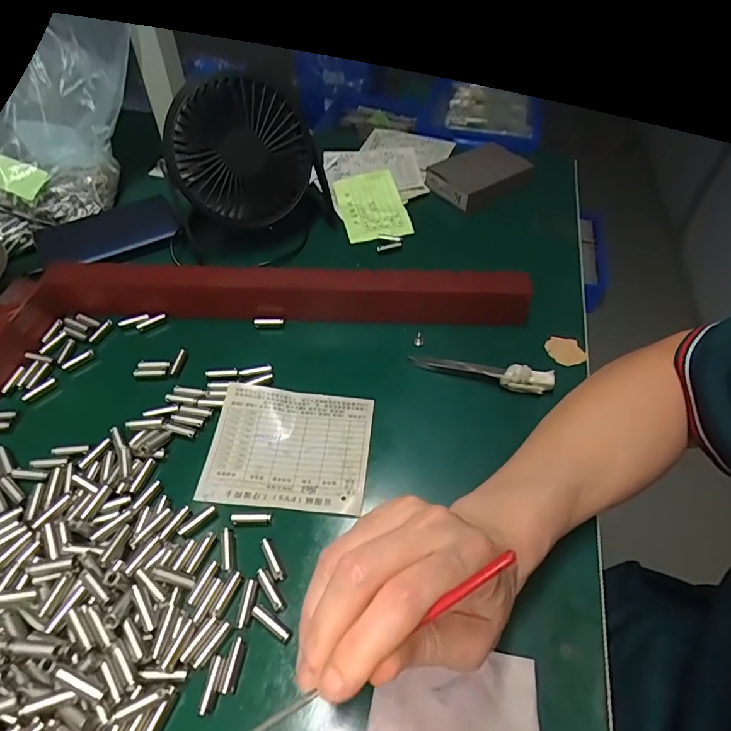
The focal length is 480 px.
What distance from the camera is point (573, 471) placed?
261mm

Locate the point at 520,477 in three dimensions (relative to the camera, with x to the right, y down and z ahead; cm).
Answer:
(8.6, 6.2, 26.3)

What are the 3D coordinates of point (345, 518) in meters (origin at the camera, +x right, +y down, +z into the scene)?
(-0.013, 0.096, 0.299)

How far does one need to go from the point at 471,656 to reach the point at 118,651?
18.1 centimetres

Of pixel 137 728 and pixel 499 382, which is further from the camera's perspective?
pixel 499 382

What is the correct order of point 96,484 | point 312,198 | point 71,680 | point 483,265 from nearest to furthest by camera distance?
point 71,680
point 96,484
point 312,198
point 483,265

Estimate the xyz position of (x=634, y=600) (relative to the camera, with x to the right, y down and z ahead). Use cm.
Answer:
(23.1, 20.2, 40.8)

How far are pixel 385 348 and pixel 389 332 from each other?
0.054 ft

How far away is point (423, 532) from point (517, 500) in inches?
3.58

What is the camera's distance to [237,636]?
254mm

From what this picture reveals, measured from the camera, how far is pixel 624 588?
42.9 centimetres

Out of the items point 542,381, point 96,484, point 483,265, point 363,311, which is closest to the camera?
point 96,484

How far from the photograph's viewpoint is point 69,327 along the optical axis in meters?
0.40

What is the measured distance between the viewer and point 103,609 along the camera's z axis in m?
0.25

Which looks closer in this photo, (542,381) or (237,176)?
(542,381)

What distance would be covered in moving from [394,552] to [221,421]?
0.20m

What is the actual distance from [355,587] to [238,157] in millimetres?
374

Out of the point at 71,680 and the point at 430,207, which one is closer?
the point at 71,680

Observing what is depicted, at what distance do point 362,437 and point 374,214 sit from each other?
26.1cm

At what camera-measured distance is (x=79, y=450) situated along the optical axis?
12.82 inches

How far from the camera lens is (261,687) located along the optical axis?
9.72 inches

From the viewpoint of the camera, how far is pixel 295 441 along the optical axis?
33.5 centimetres

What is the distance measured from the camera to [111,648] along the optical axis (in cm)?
24.4
